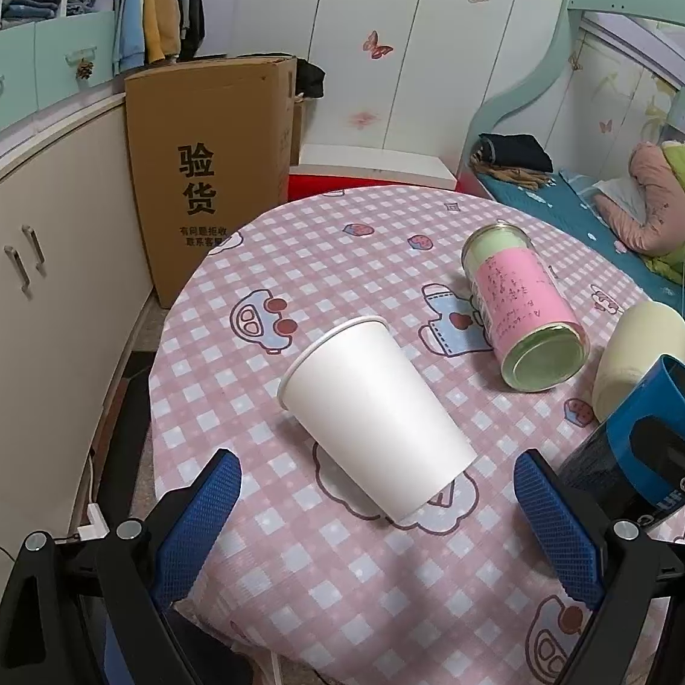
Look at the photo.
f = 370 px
Estimate the physical length of the white paper cup @ [354, 390] from the picture.
=> I'd guess 8.5 cm.
Confirm or deny: the white paper cup @ [354, 390] is wider than 10 cm. Answer yes or no.
=> No.
Compare the cardboard box @ [210, 127] with the white paper cup @ [354, 390]: which one is closer to the camera?
=> The closer one is the white paper cup.
